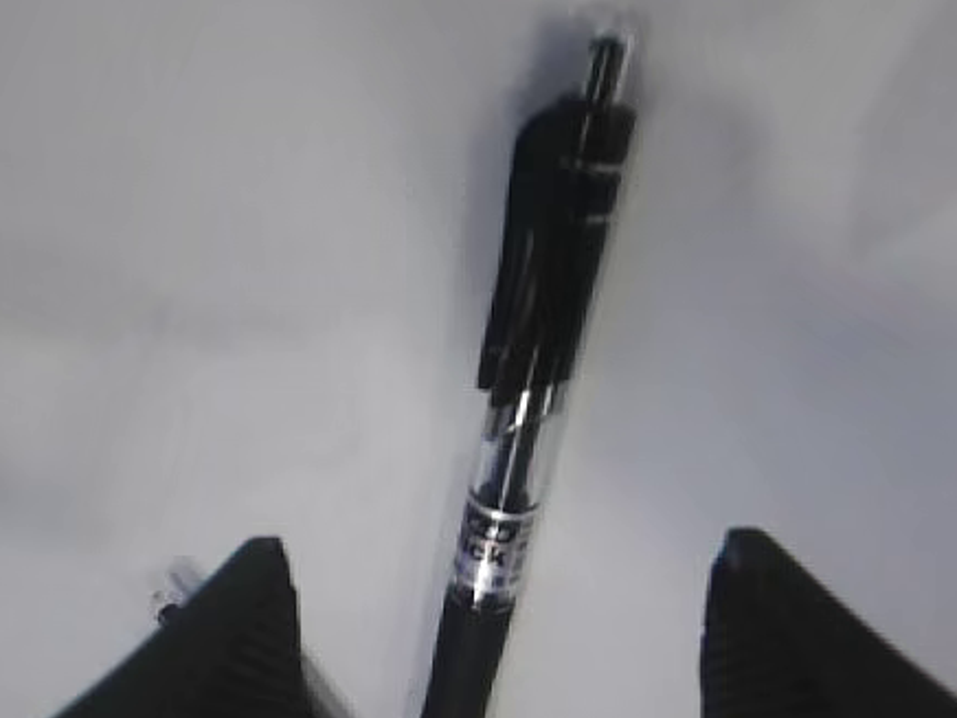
Q: What's the left-right separation from the fingertips to the pen near x=569, y=150?
A: From here, 12 millimeters right.
Q: Is the pen near x=569, y=150 still farther away than 75 millimeters along the line the tool tip is pointing?
A: No
